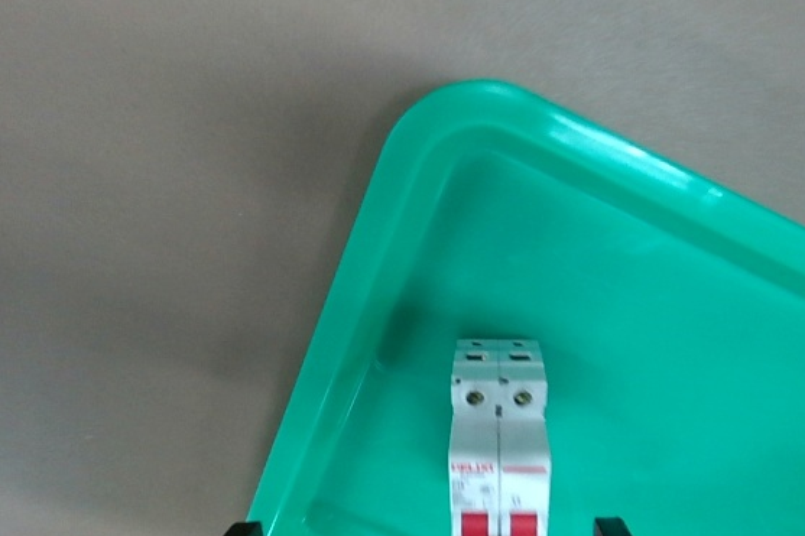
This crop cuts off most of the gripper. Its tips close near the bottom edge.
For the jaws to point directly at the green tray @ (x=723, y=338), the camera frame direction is up.
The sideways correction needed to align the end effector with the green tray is 4.8 inches right.
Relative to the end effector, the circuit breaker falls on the right.
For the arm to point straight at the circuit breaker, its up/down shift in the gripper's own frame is 0.5 inches up.
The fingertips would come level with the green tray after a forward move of 3.1 inches.
